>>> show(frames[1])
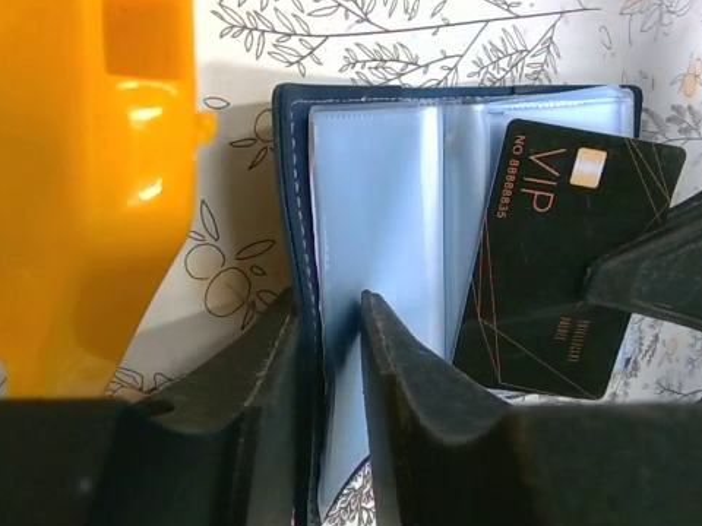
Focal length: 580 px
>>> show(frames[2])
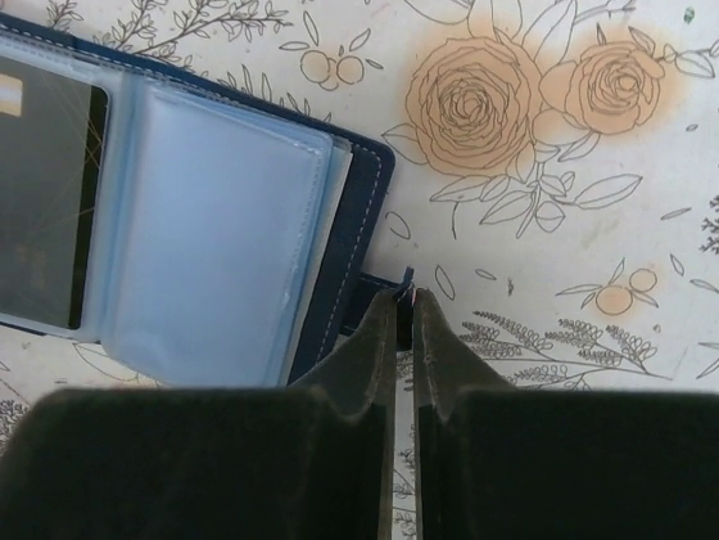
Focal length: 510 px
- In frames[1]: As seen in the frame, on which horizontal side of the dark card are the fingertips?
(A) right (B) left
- B
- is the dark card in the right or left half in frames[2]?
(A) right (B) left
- B
